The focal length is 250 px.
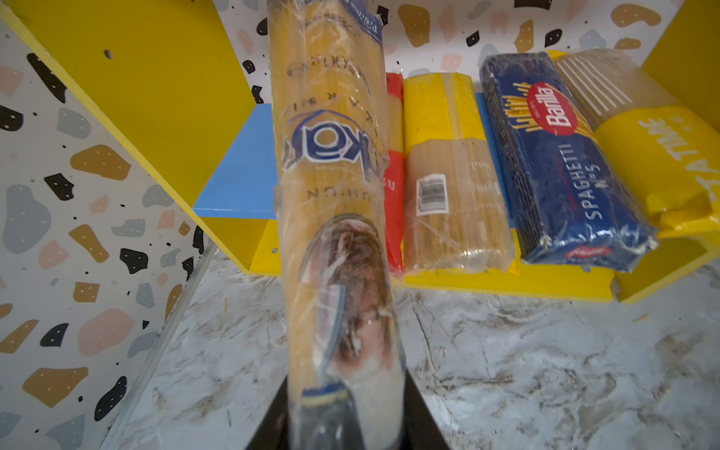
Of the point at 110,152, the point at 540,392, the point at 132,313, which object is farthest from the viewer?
the point at 132,313

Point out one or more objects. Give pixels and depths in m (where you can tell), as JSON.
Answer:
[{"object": "yellow bag", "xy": [662, 156]}, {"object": "blue Barilla box", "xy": [553, 156], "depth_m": 0.195}, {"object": "red bag", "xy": [393, 186], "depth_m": 0.209}]

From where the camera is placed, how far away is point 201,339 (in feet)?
1.127

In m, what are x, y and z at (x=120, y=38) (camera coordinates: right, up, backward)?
(-0.188, 0.149, -0.202)

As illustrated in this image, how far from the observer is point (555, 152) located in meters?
0.196

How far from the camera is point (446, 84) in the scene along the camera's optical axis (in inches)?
11.59

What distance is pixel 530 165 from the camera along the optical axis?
205 millimetres

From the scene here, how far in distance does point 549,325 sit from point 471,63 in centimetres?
38.6

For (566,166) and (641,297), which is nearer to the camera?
(566,166)

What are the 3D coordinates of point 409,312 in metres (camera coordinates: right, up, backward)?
(0.071, -0.093, -0.328)

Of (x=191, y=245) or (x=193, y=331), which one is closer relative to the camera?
(x=193, y=331)

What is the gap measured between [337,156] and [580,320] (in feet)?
1.191

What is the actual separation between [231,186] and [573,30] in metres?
0.518

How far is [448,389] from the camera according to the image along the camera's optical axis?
0.276 m

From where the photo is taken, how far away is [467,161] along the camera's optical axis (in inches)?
8.47

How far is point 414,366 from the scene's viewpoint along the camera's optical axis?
0.960 feet

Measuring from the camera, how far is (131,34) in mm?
209

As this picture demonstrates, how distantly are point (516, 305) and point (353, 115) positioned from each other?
32.2 cm
